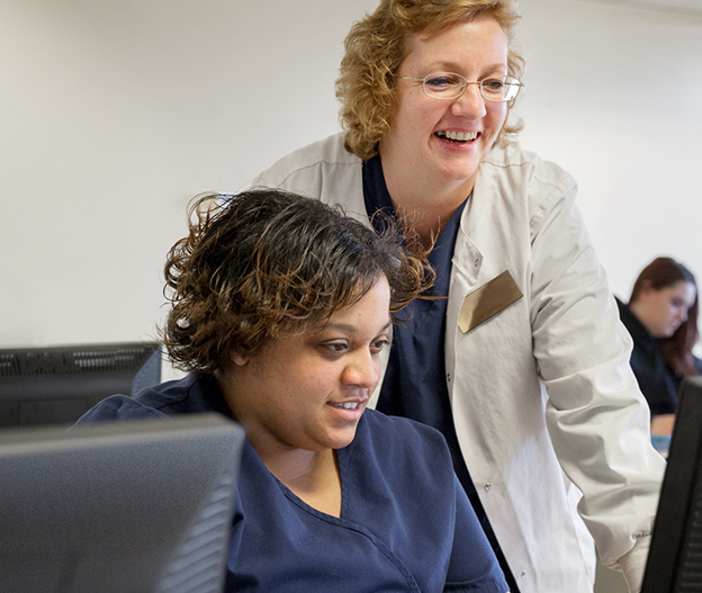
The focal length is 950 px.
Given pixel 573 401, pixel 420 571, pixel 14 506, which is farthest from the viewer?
pixel 573 401

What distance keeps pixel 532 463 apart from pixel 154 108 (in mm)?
2601

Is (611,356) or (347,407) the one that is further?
(611,356)

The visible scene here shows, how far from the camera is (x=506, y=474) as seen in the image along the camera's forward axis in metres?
1.55

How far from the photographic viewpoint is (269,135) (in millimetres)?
3898

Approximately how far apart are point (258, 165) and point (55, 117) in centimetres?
80

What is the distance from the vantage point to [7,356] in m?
1.49

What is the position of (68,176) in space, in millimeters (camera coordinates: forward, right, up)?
(3590, -1065, 453)

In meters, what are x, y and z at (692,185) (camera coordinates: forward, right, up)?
(6.75, 2.43, 0.79)

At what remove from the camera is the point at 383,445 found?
4.24 ft

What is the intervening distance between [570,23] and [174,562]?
6.13m

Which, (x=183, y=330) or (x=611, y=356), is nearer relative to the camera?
(x=183, y=330)

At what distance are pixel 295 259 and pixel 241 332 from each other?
0.11 meters

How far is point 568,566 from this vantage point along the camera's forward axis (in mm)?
1579

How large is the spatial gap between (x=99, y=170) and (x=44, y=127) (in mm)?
251

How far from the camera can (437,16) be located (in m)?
1.50

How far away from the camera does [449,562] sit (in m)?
1.25

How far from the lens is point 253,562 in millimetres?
1048

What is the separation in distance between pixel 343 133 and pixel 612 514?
0.82 metres

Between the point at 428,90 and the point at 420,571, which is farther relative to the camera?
the point at 428,90

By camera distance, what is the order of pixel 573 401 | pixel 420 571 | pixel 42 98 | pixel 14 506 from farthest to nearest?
pixel 42 98
pixel 573 401
pixel 420 571
pixel 14 506

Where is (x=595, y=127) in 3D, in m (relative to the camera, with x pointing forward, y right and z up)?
(6.29, 1.62, 1.12)

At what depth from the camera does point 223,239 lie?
1.21 metres
